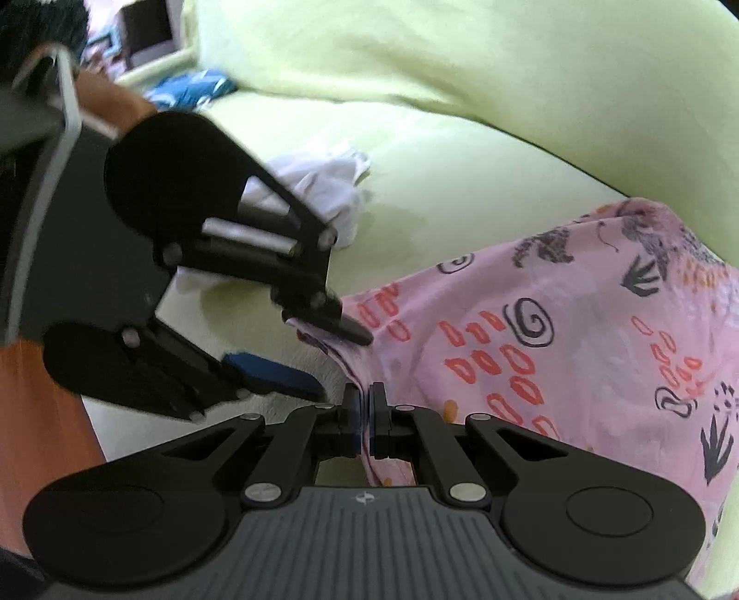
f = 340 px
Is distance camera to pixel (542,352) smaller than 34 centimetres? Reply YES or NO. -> YES
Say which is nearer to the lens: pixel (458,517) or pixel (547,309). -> Looking at pixel (458,517) and pixel (547,309), the camera sits closer to pixel (458,517).
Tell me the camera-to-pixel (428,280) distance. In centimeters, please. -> The camera sees pixel (428,280) at a depth of 19.1 centimetres.
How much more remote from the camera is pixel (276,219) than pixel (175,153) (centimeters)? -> From the camera, pixel (276,219) is more distant than pixel (175,153) by 4.5 centimetres.
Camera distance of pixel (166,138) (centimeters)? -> The distance between the lens and pixel (166,138) is 8.5 centimetres.
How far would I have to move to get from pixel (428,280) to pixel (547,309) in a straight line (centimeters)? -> The actual distance between pixel (428,280) and pixel (547,309) is close to 7.0 centimetres.
